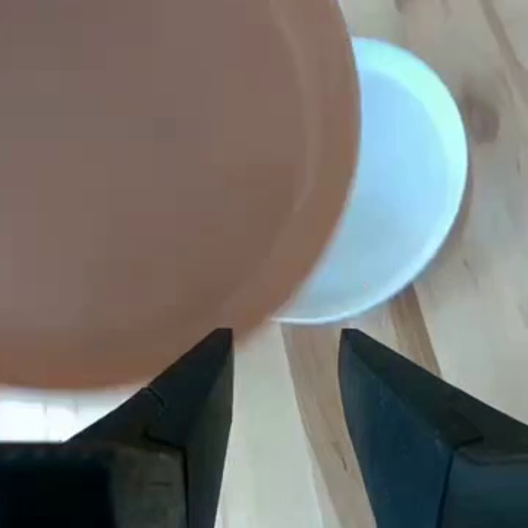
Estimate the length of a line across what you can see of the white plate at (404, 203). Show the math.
Physical size ≈ 15.7 cm
Edges: (353, 316), (423, 63)
Size in the image = sqrt((423 - 353)^2 + (316 - 63)^2) = 263 px
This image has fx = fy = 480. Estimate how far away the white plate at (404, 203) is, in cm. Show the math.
Depth = focal length * physical size / size in the image = 480 * 15.7 / 263 = 28.7 cm
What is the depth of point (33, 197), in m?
0.161
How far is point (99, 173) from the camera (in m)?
0.164
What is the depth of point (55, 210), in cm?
16.2
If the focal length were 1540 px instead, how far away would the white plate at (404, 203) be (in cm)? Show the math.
Depth = focal length * physical size / size in the image = 1540 * 15.7 / 263 = 91.9 cm
